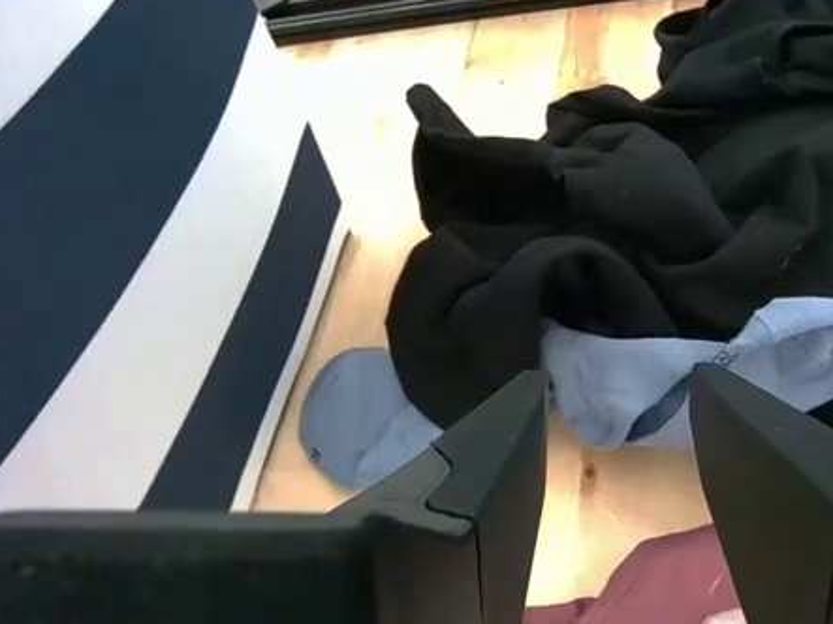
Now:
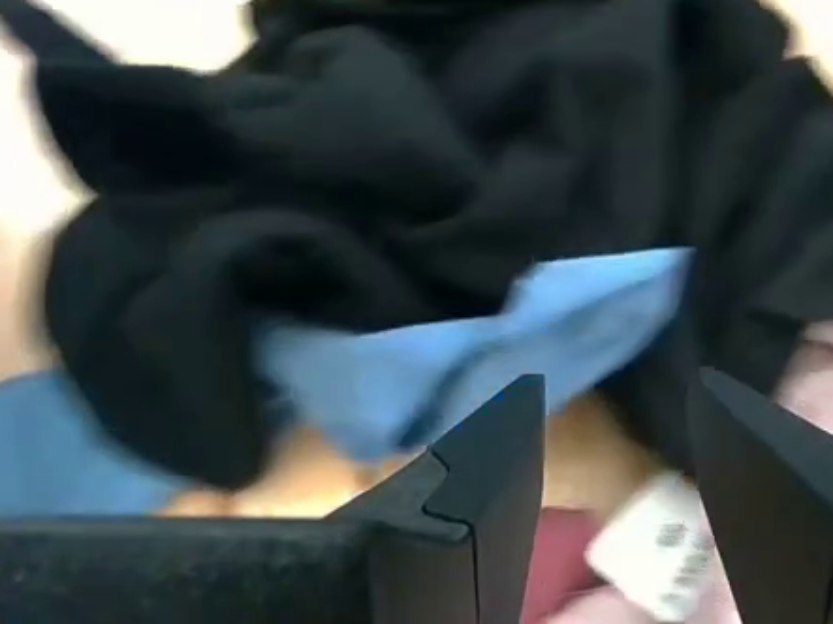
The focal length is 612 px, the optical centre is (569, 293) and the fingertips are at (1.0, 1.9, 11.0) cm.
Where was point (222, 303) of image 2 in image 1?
[531, 299]
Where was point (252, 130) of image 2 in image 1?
[573, 181]
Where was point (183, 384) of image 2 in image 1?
[483, 360]
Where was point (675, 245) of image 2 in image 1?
out of view
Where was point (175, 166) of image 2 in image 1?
[506, 207]
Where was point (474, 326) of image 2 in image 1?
[707, 345]
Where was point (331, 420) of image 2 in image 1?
[578, 412]
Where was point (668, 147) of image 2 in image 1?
out of view
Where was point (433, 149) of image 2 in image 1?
[694, 208]
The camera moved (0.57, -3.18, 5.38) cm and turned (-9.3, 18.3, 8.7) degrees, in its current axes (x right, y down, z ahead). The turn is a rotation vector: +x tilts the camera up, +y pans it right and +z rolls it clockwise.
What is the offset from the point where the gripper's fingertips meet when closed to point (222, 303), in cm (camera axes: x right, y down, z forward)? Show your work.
In image 1: (531, 299)
Lens distortion: small
Without the rotation = (531, 299) rotated by (9.3, -18.3, -8.7) degrees = (316, 217)
Shift in x = 316 - 222 = 94 px
Pixels from centre = 316 - 569 = -253 px
Depth = (focal length × move right - pixels from centre × move ahead) / shift = (612 × 0.57 - (-253) × 5.38) / 94 = (348.84 - (-1361.14)) / 94 = 1709.98 / 94 = 18.2 cm
Right of the camera = (x - centre x) × depth / focal length = (222 - 569) × 18.2 / 612 = -10.3 cm
Down from the camera = (y - centre y) × depth / focal length = (303 - 293) × 18.2 / 612 = 0.3 cm
Offset = (right, down, depth) - fingertips = (-10.3, 0.3, 18.2) - (1.0, 1.9, 11.0) = (-11.3, -1.6, 7.2) cm
Is that point where the fingertips would close? no
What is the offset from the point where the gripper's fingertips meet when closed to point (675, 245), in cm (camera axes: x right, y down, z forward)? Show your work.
In image 1: out of view, so can't triangulate
Estimated depth ≈ 22.6 cm
Right of the camera = (x - centre x) × depth / focal length = (675 - 569) × 22.6 / 612 = 3.9 cm
Down from the camera = (y - centre y) × depth / focal length = (245 - 293) × 22.6 / 612 = -1.8 cm
Offset = (right, down, depth) - fingertips = (3.9, -1.8, 22.6) - (1.0, 1.9, 11.0) = (2.9, -3.7, 11.6) cm
Is that point where the fingertips would close? no
